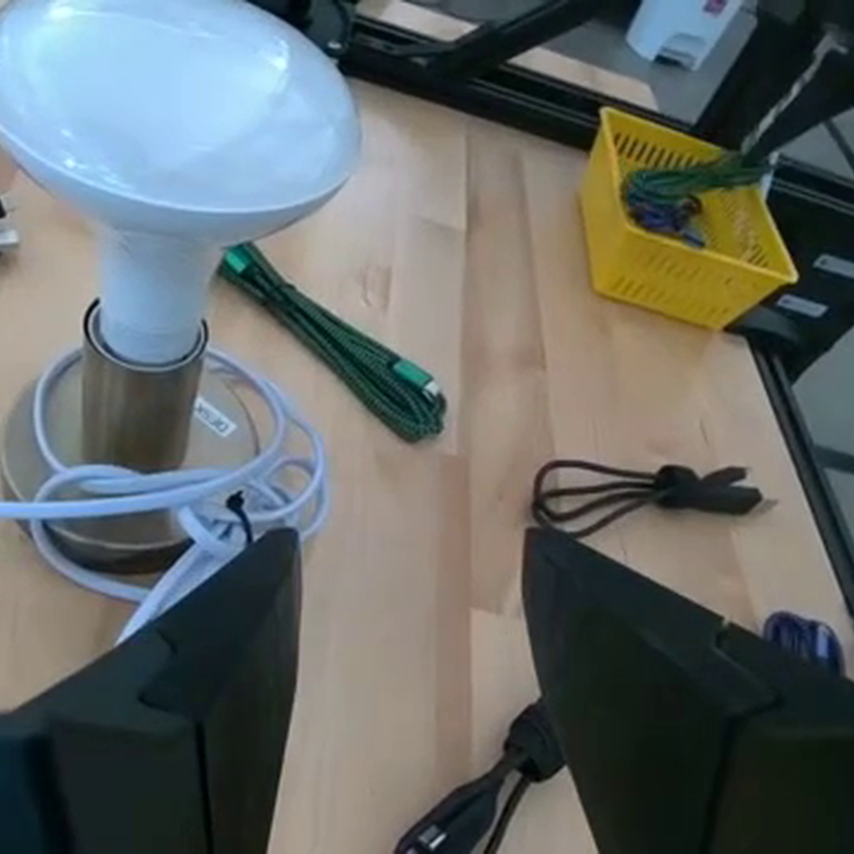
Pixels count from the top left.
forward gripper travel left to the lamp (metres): 0.10
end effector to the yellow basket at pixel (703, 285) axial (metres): 0.37
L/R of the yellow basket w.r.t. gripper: right
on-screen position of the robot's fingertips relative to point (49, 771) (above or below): above
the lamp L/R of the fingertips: left
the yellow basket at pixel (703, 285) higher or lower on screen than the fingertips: higher
